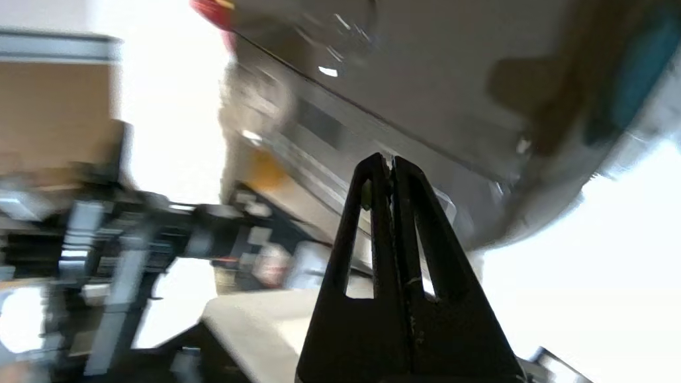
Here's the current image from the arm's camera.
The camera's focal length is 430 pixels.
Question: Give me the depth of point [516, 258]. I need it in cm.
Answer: 38.0 cm

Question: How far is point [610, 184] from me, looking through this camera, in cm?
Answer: 31.4 cm

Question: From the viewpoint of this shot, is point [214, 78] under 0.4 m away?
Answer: no

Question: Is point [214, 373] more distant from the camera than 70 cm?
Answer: no

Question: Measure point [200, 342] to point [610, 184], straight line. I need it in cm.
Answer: 32.9 cm

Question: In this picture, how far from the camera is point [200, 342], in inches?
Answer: 12.7 in

